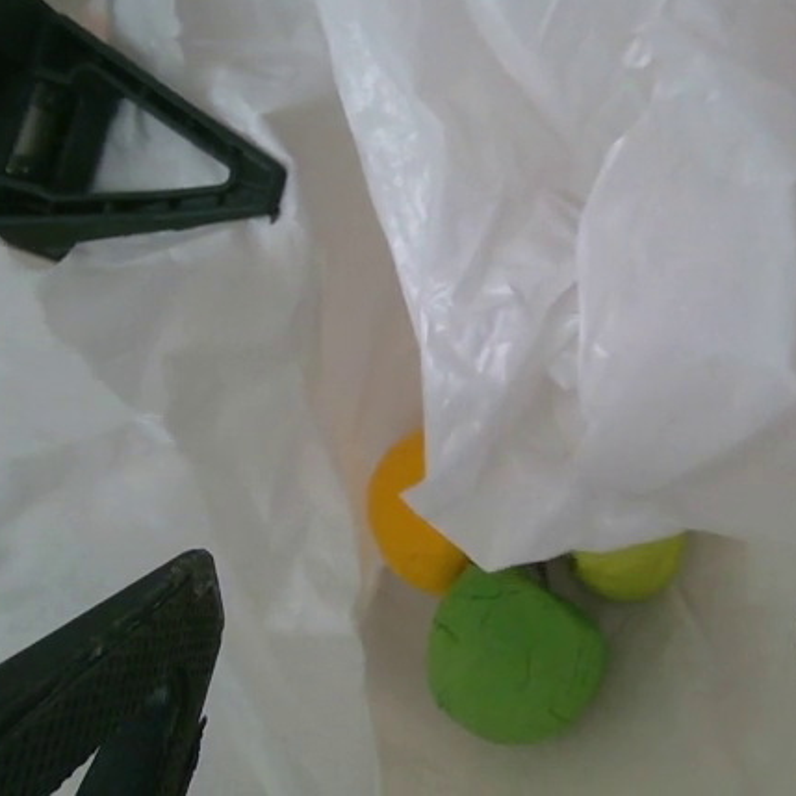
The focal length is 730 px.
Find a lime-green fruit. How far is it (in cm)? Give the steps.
Position in the image: (628, 574)
Endpoints: (581, 580), (678, 564)
Size in the image = √((678 − 581)² + (580 − 564)²) = 98 px
Real size ≈ 4.0 cm
Distance from the camera = focal length × real size / size in the image = 730 × 4.0 / 98 = 29.8 cm
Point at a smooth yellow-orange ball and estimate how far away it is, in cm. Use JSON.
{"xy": [412, 546], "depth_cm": 32.0}
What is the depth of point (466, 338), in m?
0.149
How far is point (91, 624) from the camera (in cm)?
7.5
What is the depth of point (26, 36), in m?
0.196
